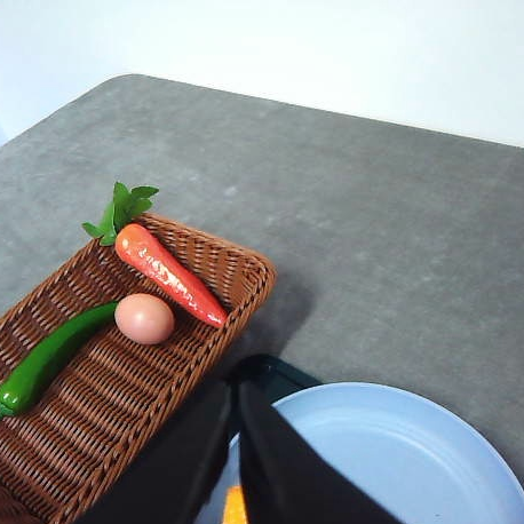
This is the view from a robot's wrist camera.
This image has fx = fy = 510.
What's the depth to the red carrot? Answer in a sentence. The photo places the red carrot at a depth of 46.6 centimeters.
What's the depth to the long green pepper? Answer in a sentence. The photo places the long green pepper at a depth of 44.0 centimeters.
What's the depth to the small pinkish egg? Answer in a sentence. The photo places the small pinkish egg at a depth of 43.8 centimeters.
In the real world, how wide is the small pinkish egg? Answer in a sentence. The small pinkish egg has a width of 5.3 centimeters.
